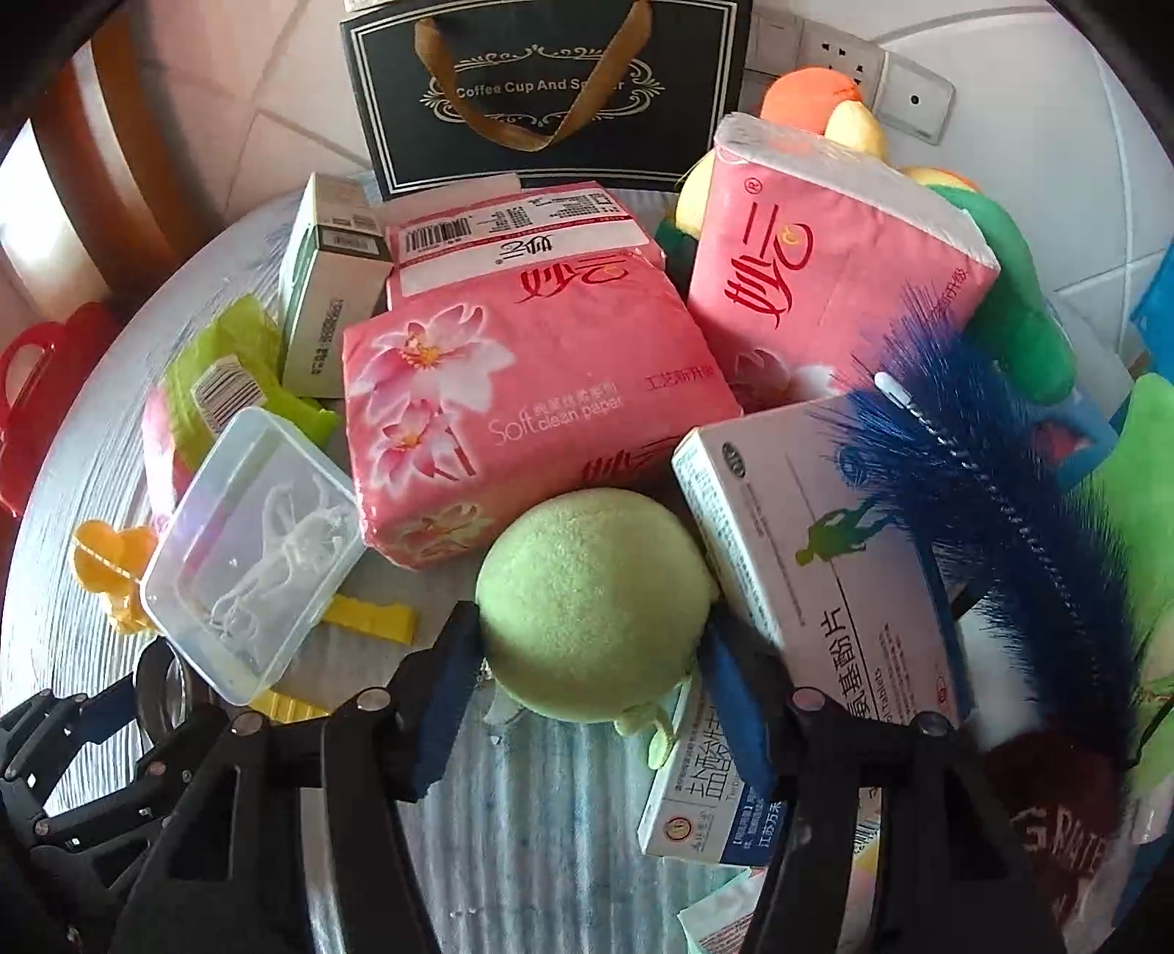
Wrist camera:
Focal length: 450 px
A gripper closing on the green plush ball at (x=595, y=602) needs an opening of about 0.058 metres.
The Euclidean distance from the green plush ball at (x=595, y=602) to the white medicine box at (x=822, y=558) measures 0.059 metres.
